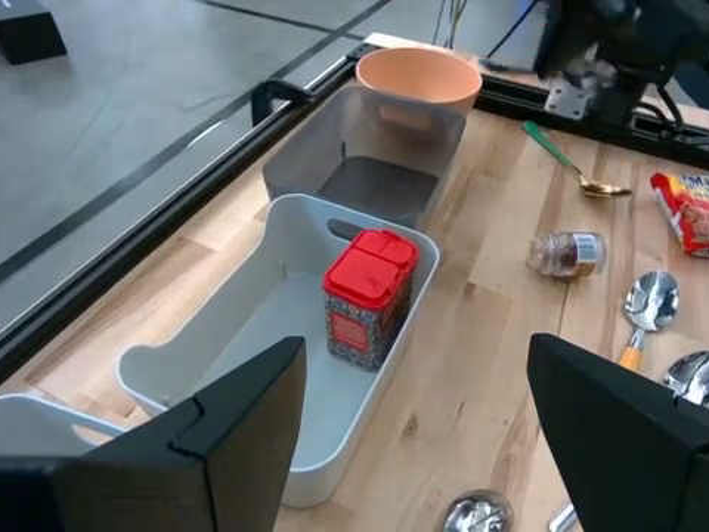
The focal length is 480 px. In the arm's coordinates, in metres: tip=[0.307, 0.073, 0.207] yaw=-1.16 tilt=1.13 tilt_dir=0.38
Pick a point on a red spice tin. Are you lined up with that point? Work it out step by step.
Red spice tin: pixel (370, 296)
Going straight down, the gripper lands: below the image
Error right in the image ~ -0.007 m
Error up in the image ~ 0.139 m
Image right, in the arm's axes = (cos(yaw), sin(yaw)) = (cos(-1.16), sin(-1.16)) = (0.399, -0.917)
Image up, in the arm's axes = (-sin(yaw), cos(yaw)) = (0.917, 0.399)
Move = error right * image right + error up * image up = -0.007 * (0.399, -0.917) + 0.139 * (0.917, 0.399) = (0.125, 0.062) m
Goal = tip + move = (0.307, 0.073) + (0.125, 0.062) = (0.432, 0.135) m
Distance to move = sqrt(0.125**2 + 0.062**2) = 0.140 m
Lined up (within 0.02 m)? 0.140 >= 0.02, so no
